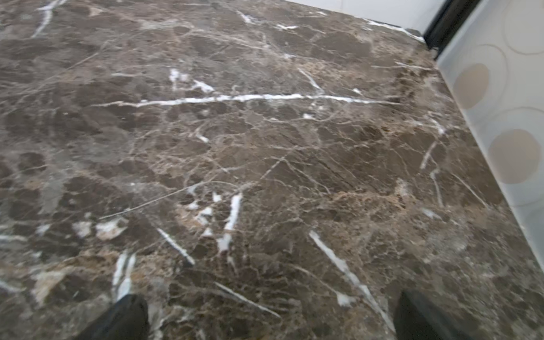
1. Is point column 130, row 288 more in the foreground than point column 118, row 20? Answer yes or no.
Yes
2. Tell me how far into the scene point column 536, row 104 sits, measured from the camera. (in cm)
27.5 cm
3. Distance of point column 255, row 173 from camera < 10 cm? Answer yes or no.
No
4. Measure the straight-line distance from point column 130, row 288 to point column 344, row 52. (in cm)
29.5 cm
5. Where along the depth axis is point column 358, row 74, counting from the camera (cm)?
28.8 cm
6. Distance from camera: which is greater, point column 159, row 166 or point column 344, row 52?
Point column 344, row 52
